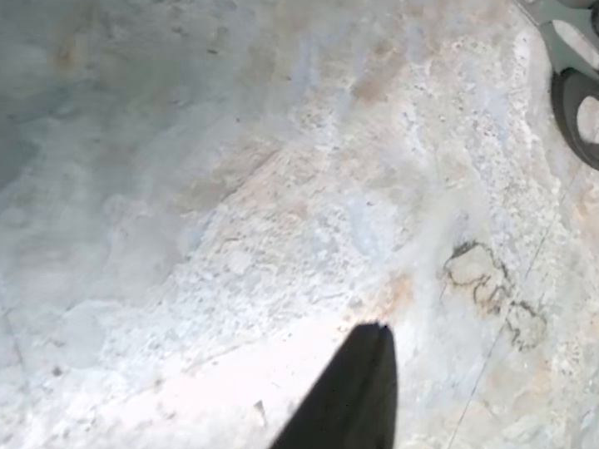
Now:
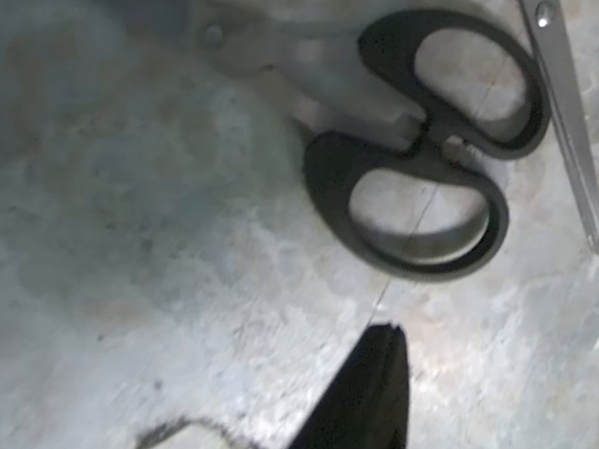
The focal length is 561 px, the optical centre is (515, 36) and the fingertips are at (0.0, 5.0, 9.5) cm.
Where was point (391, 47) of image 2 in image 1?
out of view
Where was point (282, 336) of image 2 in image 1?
[525, 196]
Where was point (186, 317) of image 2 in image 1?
[485, 174]
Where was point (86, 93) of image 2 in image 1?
[464, 22]
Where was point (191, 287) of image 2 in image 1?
[490, 155]
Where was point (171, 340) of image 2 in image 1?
[477, 188]
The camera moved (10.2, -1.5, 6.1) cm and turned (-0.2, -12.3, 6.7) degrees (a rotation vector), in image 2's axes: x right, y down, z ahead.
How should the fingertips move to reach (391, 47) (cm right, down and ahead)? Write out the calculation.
Match in image 1: out of view, so can't triangulate
Depth by eye ≈ 12.9 cm
Right of the camera = (x − centre x) × depth / focal length = (391 − 515) × 12.9 / 561 = -2.9 cm
Down from the camera = (y − centre y) × depth / focal length = (47 − 36) × 12.9 / 561 = 0.3 cm
From the fingertips = (right, down, depth) − fingertips = (-2.9, 0.3, 12.9) − (0.0, 5.0, 9.5) = (-2.9, -4.7, 3.4) cm
Between the fingers? no
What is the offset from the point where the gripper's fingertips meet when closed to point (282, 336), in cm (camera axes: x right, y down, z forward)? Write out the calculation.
Match in image 1: (525, 196)
Lens distortion: small
Corrected for the turn = (525, 196) rotated by (0.2, 12.3, -6.7) degrees = (667, 189)
Disparity in x = 667 − 282 = 385 px
Pixels from centre = 667 − 515 = 152 px
Depth = (focal length × move right − pixels from centre × move ahead) / disparity = (561 × 10.2 − 152 × 6.1) / 385 = (5722.2 − 927.2) / 385 = 4795 / 385 = 12.5 cm
Right of the camera ≈ -5.1 cm
Down from the camera ≈ 6.2 cm
From the fingertips = (right, down, depth) − fingertips = (-5.1, 6.2, 12.5) − (0.0, 5.0, 9.5) = (-5.1, 1.2, 3.0) cm
Between the fingers? no
